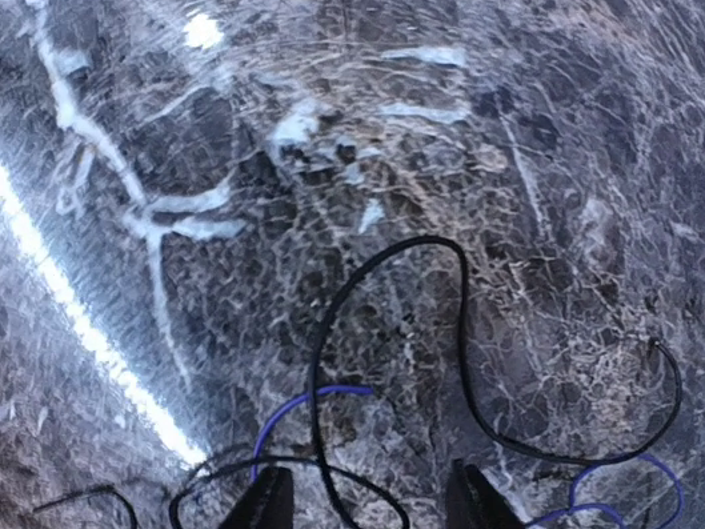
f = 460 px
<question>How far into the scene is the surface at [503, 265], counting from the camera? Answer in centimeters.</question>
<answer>Its depth is about 12.1 cm.</answer>
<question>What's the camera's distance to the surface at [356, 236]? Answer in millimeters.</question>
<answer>Maybe 118 mm.</answer>
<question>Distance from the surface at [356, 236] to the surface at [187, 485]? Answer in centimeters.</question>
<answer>Roughly 9.2 cm in a straight line.</answer>
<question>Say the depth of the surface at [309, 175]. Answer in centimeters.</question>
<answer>11.7 cm, roughly.</answer>
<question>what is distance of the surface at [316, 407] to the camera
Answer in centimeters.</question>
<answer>I'd say 12.2 cm.</answer>
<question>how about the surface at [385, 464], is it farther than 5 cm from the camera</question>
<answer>yes</answer>
